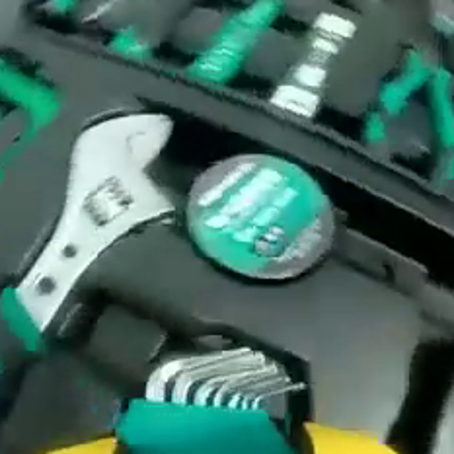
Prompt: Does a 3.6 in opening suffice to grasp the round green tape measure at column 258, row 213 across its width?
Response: Yes.

